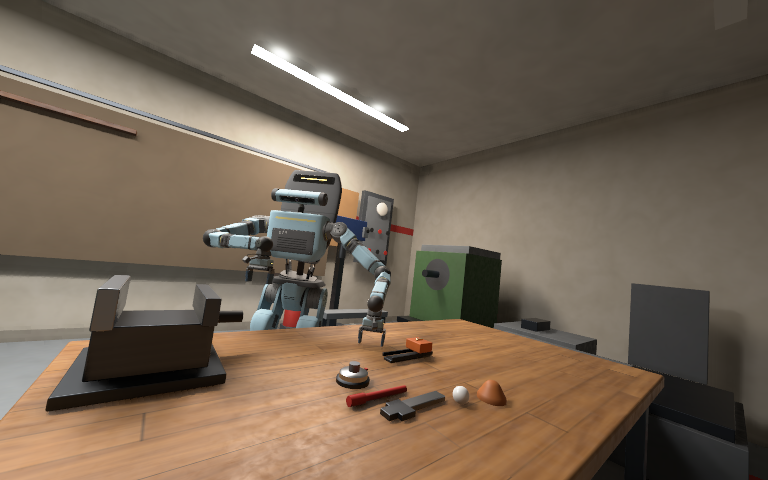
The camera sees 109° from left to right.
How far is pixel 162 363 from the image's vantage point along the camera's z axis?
754 millimetres

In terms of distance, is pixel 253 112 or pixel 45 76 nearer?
pixel 45 76

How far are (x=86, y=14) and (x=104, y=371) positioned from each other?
454.2cm

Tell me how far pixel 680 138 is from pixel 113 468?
5037 millimetres

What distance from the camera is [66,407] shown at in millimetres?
605

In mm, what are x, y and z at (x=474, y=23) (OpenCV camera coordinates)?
(857, -2051, 2632)

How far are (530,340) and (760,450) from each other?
272.0 cm

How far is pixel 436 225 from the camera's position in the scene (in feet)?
19.48

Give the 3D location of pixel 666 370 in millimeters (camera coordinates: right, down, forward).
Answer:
(2766, 1278, 2720)

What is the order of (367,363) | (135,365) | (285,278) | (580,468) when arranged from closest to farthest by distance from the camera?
1. (580,468)
2. (135,365)
3. (367,363)
4. (285,278)

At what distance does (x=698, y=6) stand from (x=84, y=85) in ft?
19.76

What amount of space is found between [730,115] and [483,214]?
2964mm

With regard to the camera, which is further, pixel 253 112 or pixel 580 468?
pixel 253 112

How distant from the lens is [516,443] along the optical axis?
676mm

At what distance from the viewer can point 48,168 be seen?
2.89 metres

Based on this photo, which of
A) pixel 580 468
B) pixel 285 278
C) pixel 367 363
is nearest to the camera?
pixel 580 468

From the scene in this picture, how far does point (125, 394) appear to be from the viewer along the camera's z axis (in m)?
0.66

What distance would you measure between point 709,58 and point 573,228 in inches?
82.08

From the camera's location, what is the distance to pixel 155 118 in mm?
3388

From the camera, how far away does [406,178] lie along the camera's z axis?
6.31 meters

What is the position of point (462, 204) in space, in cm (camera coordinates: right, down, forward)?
(155.1, -70.2, 549.1)

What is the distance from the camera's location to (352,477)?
20.11 inches

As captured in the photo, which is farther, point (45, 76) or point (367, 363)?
point (45, 76)
